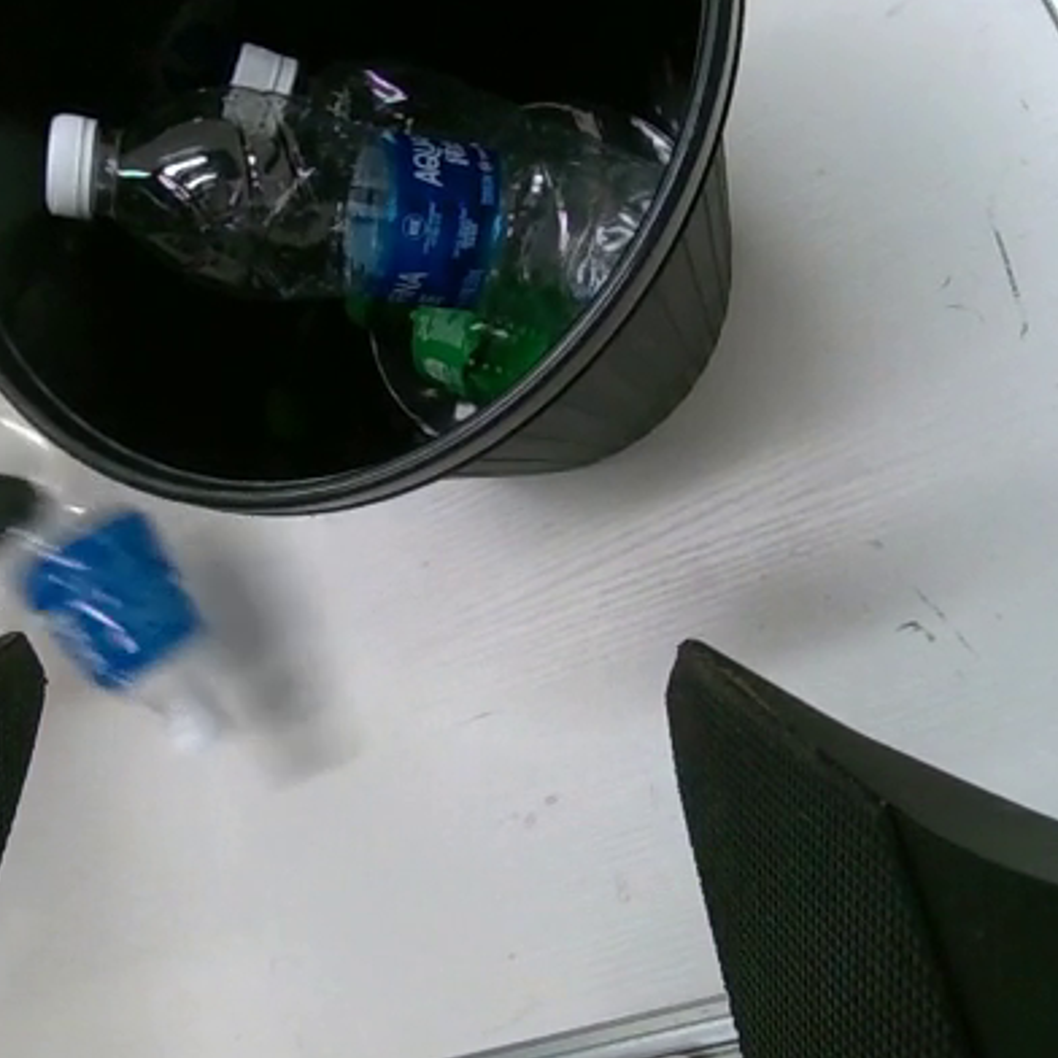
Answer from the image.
<question>Would you say the blue label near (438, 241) is narrower than 7.1 cm? True or false?</question>
<answer>true</answer>
<question>From the camera's view, does the blue label sit to the right or to the left of the white cap near (74, 138)?</question>
<answer>right</answer>
